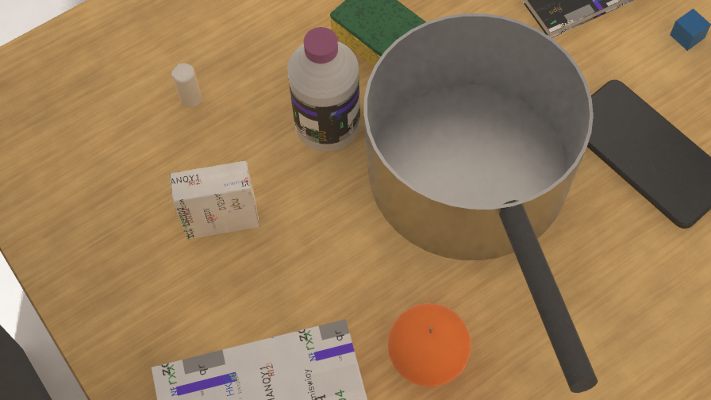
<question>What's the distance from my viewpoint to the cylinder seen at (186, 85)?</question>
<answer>about 104.7 cm</answer>
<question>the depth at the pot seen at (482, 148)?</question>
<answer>about 105.2 cm</answer>
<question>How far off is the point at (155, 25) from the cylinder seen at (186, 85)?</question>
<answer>about 12.0 cm</answer>
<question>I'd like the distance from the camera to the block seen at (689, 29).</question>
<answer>about 108.4 cm</answer>
